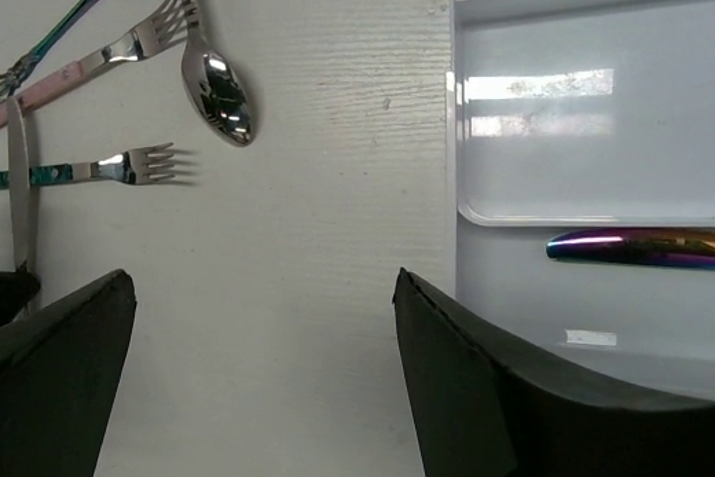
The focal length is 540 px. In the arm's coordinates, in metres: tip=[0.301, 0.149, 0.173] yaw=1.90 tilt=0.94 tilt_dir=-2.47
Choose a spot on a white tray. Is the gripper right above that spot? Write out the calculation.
White tray: pixel (589, 37)
Spot straight below the gripper: (397, 248)
Offset right in the image ≈ 0.091 m
Offset up in the image ≈ 0.102 m
Image right, in the arm's axes = (cos(yaw), sin(yaw)) = (cos(1.90), sin(1.90)) = (-0.323, 0.946)
Image up, in the arm's axes = (-sin(yaw), cos(yaw)) = (-0.946, -0.323)
Move = offset right · image right + offset up · image up = 0.091 · (-0.323, 0.946) + 0.102 · (-0.946, -0.323) = (-0.126, 0.053) m
New position = tip + move = (0.301, 0.149) + (-0.126, 0.053) = (0.175, 0.202) m
Distance to move = √((-0.126)² + 0.053²) = 0.137 m
Lined up (within 0.02 m)? 0.137 ≥ 0.02, so no
